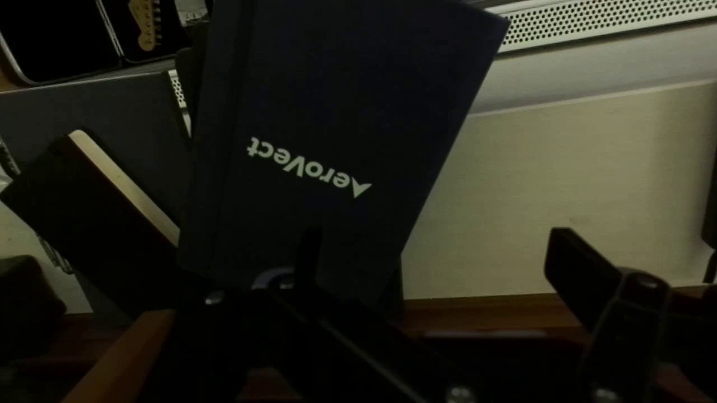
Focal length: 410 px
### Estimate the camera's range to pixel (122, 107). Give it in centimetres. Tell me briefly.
From the lens, pixel (122, 107) is about 27.5 cm away.

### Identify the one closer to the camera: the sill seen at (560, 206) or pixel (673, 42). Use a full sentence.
Of pixel (673, 42) and the sill seen at (560, 206), the one nearer the lens is the sill seen at (560, 206).

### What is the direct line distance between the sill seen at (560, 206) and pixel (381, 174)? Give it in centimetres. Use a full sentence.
The actual distance between the sill seen at (560, 206) and pixel (381, 174) is close to 12.7 cm.

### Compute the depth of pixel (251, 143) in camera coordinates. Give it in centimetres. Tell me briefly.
Measured from the camera, pixel (251, 143) is 23.5 cm away.

